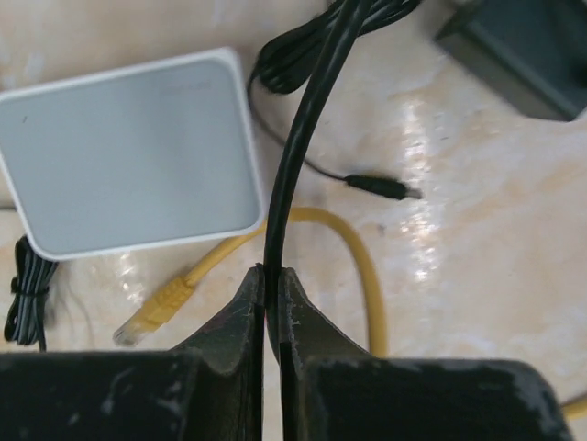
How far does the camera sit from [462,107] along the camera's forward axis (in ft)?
0.53

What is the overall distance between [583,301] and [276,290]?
15.5 cm

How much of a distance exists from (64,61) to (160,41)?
0.04 meters

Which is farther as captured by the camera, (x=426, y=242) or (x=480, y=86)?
(x=426, y=242)

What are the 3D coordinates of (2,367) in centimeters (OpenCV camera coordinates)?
(-2.5, 1.3, 3.3)

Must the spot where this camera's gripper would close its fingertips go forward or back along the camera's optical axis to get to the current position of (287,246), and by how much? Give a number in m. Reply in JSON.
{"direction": "forward", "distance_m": 0.035}

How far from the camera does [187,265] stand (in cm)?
18.9

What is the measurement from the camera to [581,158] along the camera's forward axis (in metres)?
0.17

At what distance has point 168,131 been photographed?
0.15 meters

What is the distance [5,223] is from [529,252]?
24.6 cm

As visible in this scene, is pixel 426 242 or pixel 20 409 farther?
pixel 426 242

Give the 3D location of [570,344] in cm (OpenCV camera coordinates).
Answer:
(13.4, 5.9, 19.2)

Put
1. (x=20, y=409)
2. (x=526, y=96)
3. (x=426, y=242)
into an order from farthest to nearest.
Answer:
1. (x=426, y=242)
2. (x=526, y=96)
3. (x=20, y=409)

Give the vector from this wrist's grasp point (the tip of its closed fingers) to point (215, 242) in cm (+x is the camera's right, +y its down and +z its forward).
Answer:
(-2.9, -1.1, 3.6)

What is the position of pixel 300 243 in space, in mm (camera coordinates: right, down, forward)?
(3, 11, 183)

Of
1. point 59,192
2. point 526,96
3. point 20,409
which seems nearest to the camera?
point 20,409

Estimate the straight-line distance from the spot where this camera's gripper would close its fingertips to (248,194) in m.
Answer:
0.03

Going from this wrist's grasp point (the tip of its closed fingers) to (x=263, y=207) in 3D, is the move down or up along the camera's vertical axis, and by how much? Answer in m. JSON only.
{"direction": "up", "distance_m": 0.027}

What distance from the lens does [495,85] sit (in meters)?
0.15

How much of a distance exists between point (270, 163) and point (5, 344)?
17.7 centimetres

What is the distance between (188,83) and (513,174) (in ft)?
0.45

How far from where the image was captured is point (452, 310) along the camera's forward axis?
0.621ft

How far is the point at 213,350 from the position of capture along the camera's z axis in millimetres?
74

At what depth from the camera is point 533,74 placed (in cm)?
12.4

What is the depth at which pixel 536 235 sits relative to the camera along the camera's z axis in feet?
0.58

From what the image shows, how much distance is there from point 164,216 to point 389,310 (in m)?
0.11

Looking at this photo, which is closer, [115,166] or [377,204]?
[115,166]
